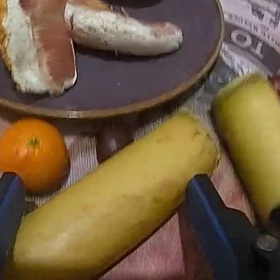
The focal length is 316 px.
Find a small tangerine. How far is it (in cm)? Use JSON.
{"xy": [31, 154], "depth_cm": 13.0}
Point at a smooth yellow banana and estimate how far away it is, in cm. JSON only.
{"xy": [106, 209], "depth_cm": 10.9}
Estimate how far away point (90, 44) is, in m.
0.187
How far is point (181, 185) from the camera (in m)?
0.120
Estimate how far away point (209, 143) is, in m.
0.128
